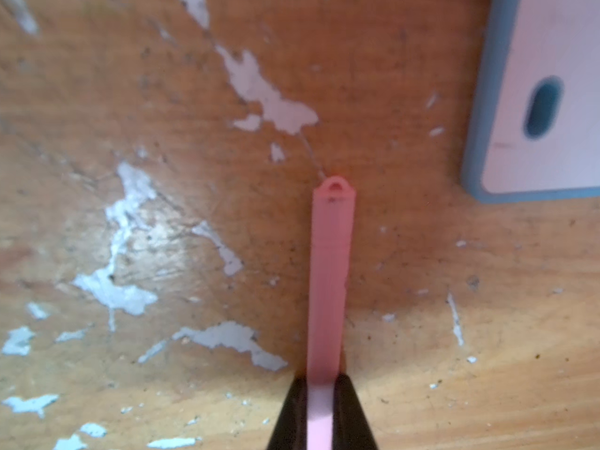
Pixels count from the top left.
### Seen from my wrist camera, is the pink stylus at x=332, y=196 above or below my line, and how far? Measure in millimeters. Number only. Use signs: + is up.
+62

